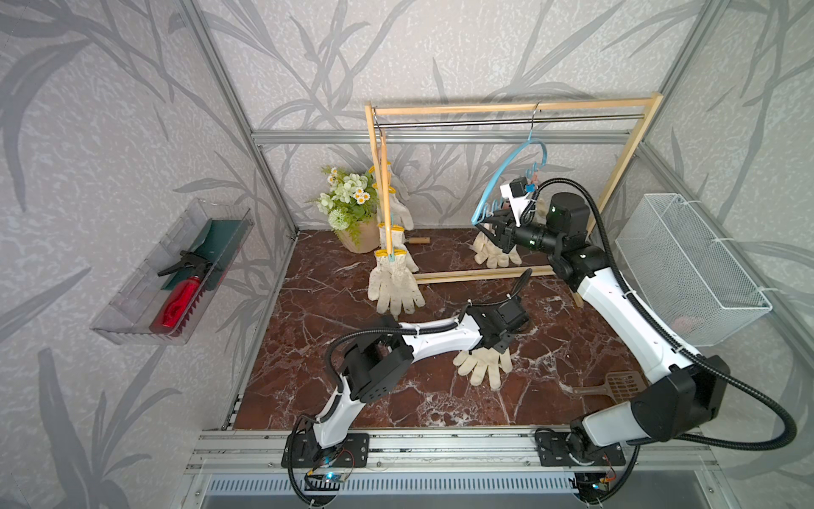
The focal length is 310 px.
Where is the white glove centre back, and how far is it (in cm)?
(395, 181), 97.6 cm
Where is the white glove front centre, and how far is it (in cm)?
(397, 209), 89.9 cm
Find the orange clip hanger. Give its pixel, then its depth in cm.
(385, 155), 65.9 cm
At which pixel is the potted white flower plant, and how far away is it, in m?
(349, 201), 0.891 m
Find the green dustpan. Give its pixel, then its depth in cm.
(219, 241), 76.4 cm
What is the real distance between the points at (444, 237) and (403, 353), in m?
0.76
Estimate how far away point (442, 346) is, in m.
0.56
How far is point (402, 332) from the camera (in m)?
0.53
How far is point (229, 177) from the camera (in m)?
0.89
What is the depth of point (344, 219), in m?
0.91
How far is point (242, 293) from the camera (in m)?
0.95
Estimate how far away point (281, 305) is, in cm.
101.4
